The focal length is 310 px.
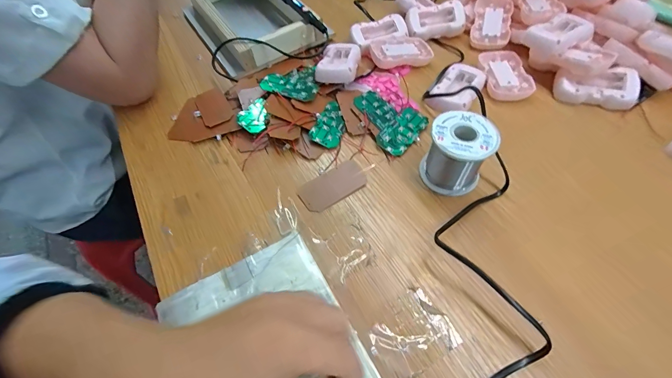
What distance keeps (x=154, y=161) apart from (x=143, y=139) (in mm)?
44

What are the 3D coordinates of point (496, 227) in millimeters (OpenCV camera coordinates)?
(163, 39, 322)

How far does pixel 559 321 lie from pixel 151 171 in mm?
458

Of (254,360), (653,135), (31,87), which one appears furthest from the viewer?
(31,87)

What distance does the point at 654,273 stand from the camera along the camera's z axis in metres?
0.289

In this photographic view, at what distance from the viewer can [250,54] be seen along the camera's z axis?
457 millimetres

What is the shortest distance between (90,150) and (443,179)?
550 mm

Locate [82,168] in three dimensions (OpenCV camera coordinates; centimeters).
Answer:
(-41.9, -3.5, 51.1)

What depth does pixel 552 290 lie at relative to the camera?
0.294m

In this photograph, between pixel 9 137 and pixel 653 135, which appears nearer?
pixel 653 135

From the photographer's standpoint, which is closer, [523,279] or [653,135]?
[523,279]

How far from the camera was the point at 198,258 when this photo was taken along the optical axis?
1.002ft

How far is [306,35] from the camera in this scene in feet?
1.562

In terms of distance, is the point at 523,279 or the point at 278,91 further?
the point at 278,91

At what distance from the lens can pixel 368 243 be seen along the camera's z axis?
12.14 inches

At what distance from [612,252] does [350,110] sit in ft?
1.014

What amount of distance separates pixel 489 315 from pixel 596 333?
0.092 meters

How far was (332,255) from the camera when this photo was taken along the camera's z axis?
0.302 meters

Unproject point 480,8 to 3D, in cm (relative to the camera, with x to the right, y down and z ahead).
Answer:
(22.3, -28.0, 48.9)

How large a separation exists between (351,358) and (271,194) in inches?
7.99

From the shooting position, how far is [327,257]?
30.1 centimetres

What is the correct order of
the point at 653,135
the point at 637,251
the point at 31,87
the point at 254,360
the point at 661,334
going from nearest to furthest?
the point at 254,360, the point at 661,334, the point at 637,251, the point at 653,135, the point at 31,87

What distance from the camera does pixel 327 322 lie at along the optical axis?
18.5cm
